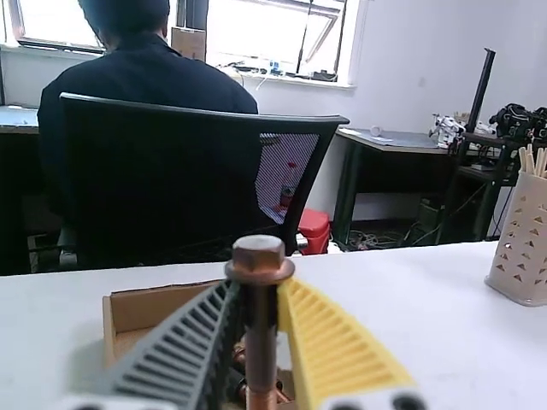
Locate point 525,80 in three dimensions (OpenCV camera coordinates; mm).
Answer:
(1867, -934, 2866)

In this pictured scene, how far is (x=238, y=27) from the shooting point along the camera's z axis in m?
2.451

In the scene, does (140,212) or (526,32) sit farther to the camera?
(526,32)

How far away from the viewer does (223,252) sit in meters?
0.820

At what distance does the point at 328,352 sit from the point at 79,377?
0.988 feet

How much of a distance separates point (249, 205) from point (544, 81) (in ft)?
10.083

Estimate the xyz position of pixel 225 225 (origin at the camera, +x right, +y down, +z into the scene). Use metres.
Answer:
(-0.100, 0.039, 0.798)

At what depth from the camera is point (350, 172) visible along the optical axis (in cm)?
249.8

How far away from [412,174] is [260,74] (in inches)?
48.10

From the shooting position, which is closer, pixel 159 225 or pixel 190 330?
pixel 190 330

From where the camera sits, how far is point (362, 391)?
8.2 centimetres

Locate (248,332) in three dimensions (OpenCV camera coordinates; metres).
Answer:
(-0.008, 0.042, 0.127)

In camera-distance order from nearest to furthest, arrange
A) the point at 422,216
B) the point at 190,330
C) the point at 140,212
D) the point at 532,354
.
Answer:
the point at 190,330 → the point at 532,354 → the point at 140,212 → the point at 422,216

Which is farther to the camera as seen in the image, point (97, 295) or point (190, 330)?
point (97, 295)

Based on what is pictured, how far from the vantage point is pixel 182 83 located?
30.64 inches

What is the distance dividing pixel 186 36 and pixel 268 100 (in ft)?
2.086

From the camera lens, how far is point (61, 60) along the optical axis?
2081 millimetres

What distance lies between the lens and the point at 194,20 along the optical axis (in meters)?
2.284

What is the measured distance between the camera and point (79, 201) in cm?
66.6

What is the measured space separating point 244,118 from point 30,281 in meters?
0.424

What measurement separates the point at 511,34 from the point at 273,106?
180.7 cm

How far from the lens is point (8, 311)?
39.1 cm

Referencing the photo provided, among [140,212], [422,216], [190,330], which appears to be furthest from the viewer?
[422,216]
